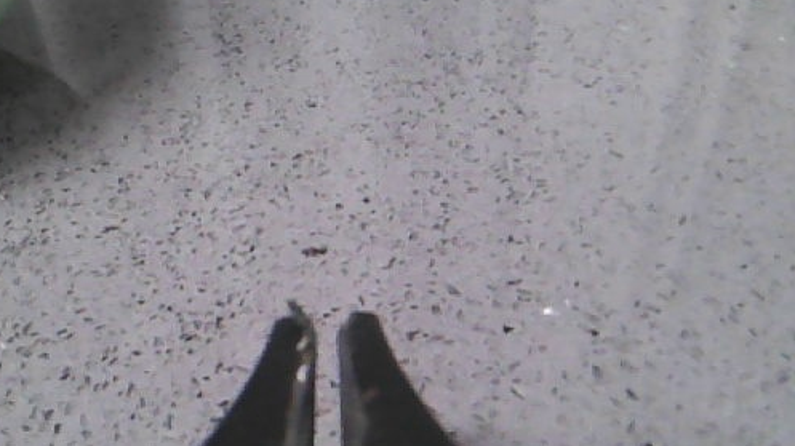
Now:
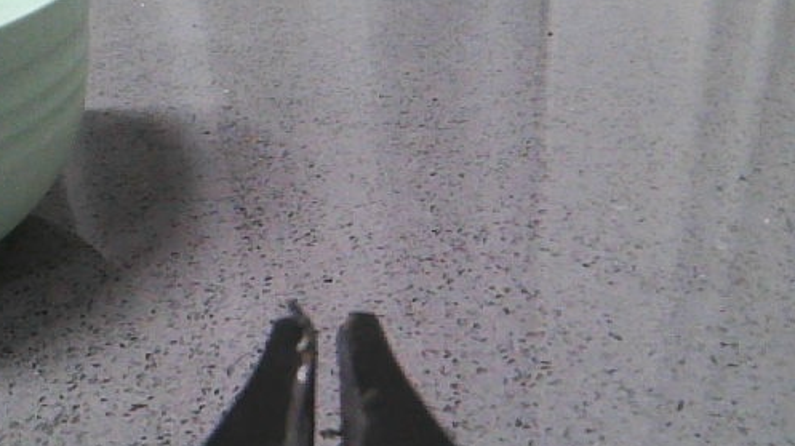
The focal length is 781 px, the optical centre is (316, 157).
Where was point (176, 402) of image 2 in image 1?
[151, 222]
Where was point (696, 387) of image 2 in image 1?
[700, 202]
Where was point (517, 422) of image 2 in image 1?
[510, 238]
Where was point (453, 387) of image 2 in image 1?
[443, 206]
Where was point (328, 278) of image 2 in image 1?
[312, 103]
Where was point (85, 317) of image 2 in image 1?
[53, 143]
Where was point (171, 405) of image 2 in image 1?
[146, 226]
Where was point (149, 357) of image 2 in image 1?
[122, 181]
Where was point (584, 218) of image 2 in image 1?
[587, 39]
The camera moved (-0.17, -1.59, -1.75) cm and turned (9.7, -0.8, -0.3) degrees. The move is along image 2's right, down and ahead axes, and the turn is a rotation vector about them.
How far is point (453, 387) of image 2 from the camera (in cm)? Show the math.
In image 1: (443, 206)
Lens distortion: small
Without the rotation = (443, 206) rotated by (-9.7, 0.8, 0.3) degrees = (457, 342)
Disparity in y = 342 - 387 = -45 px
Pixels from centre = 342 - 157 = 185 px
Depth = (focal length × move down - pixels from centre × move ahead) / disparity = (781 × (-1.59) - 185 × (-1.75)) / (-45) = (-1241.79 - (-323.75)) / (-45) = -918.04 / (-45) = 20.4 cm
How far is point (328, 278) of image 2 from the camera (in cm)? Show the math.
In image 1: (312, 103)
Lens distortion: small
Without the rotation = (312, 103) rotated by (-9.7, 0.8, 0.3) degrees = (323, 236)
Disparity in y = 236 - 278 = -42 px
Pixels from centre = 236 - 157 = 79 px
Depth = (focal length × move down - pixels from centre × move ahead) / disparity = (781 × (-1.59) - 79 × (-1.75)) / (-42) = (-1241.79 - (-138.25)) / (-42) = -1103.54 / (-42) = 26.3 cm
